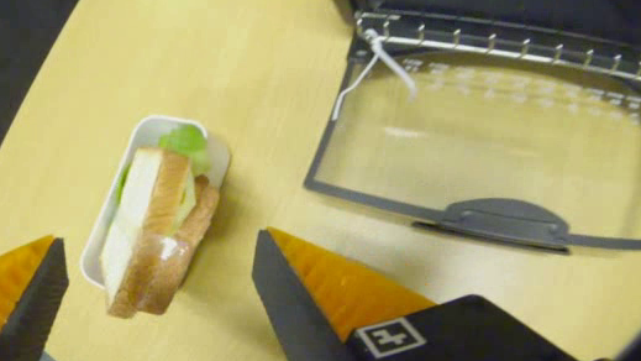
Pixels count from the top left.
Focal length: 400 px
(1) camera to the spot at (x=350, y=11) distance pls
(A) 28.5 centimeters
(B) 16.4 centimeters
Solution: (A)
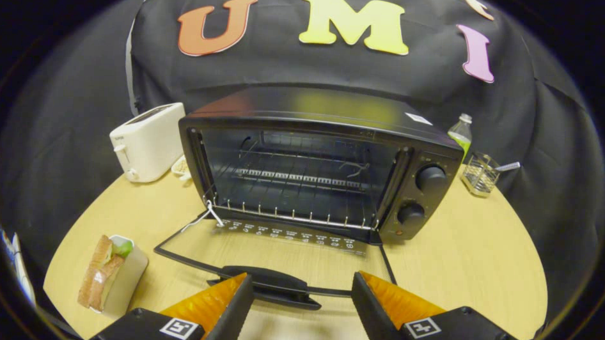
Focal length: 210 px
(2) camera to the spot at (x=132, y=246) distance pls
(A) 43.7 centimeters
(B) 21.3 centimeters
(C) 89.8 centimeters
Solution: (B)
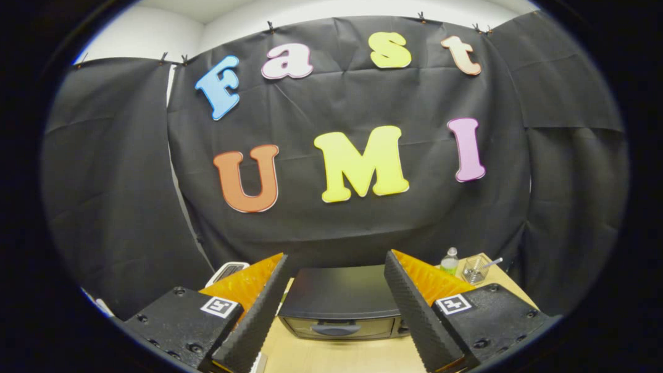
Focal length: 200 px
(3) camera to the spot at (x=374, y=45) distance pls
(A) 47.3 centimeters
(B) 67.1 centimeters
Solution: (B)
